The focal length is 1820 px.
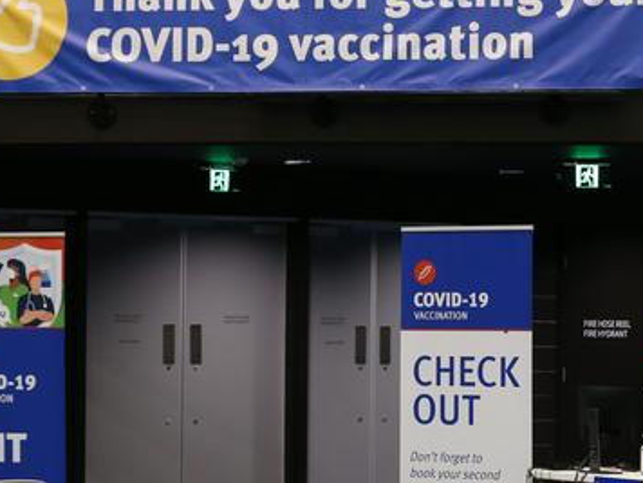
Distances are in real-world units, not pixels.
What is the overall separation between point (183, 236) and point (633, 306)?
391 centimetres

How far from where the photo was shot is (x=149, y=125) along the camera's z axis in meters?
12.2

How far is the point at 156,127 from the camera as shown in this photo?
1217cm

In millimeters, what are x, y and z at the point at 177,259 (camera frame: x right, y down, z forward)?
(-1161, 146, 14757)

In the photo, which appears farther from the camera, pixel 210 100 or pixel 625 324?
pixel 625 324

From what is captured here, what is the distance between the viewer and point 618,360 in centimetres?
1553

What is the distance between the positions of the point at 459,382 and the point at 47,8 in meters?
4.23

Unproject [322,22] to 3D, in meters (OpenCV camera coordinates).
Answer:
(0.01, -1.42, 11.87)

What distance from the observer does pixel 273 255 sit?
15.0 metres

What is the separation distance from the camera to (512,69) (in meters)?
11.7

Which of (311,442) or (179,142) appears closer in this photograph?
(179,142)

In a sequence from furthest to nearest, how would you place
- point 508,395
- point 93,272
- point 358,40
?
point 93,272, point 358,40, point 508,395

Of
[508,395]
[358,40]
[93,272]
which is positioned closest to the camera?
[508,395]

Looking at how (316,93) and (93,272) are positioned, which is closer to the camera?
(316,93)

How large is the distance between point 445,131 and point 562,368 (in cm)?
415

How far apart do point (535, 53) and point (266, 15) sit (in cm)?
177

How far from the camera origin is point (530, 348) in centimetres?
958

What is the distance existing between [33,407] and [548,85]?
381cm

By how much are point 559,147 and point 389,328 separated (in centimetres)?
350

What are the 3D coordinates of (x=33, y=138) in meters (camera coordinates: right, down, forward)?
(-1.93, -0.69, 12.23)

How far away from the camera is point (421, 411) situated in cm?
977

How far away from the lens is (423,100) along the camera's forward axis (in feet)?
39.2

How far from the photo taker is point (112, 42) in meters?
12.0
